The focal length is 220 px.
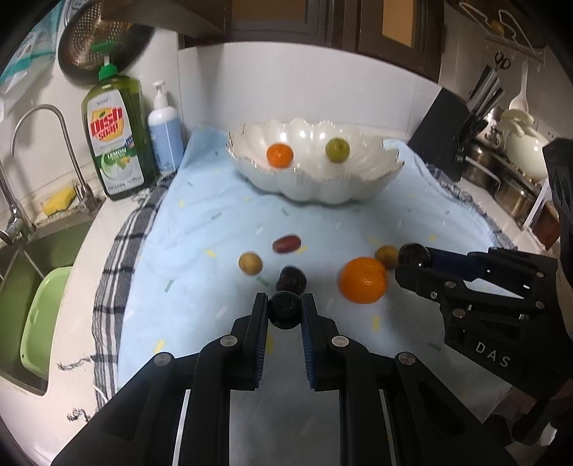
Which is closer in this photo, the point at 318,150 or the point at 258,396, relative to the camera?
the point at 258,396

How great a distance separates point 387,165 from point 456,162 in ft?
0.92

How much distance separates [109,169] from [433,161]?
70.4 centimetres

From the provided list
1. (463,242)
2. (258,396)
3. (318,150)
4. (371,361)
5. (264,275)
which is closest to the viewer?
(371,361)

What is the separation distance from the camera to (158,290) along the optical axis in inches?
7.38

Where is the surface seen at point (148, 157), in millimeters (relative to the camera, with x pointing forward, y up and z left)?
(313, 152, 240)

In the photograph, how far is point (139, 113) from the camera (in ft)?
0.83

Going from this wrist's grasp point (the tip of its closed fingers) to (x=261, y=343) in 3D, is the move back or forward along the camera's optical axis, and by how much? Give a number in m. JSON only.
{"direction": "back", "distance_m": 0.051}

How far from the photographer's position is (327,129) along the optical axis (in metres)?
0.42

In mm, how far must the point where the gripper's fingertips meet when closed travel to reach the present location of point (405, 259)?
93

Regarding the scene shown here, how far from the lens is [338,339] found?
0.244 ft

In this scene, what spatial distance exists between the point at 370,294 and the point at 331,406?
0.318ft

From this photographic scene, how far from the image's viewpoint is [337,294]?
0.20 meters

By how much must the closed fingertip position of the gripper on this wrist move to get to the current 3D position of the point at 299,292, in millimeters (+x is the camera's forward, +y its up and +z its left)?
(60, -8, -14)

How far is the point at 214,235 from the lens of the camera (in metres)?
0.25

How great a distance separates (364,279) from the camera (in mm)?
176

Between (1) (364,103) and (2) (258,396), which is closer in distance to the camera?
(2) (258,396)

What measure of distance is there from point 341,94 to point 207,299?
49.4 centimetres

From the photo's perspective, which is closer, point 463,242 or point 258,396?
point 258,396

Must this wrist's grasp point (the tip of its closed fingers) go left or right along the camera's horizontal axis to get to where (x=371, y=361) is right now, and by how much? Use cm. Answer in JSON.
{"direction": "right", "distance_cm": 2.9}

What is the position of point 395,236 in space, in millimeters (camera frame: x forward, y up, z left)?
(261, 9, -146)

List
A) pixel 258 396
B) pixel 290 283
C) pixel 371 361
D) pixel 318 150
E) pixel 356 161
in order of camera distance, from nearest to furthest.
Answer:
pixel 371 361 → pixel 258 396 → pixel 290 283 → pixel 356 161 → pixel 318 150

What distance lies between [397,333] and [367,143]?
350mm

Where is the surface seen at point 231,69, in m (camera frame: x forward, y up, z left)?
(0.318, 0.335, 0.100)

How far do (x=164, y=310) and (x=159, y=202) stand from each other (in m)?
0.18

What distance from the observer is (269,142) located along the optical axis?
1.323 ft

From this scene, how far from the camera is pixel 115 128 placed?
0.23m
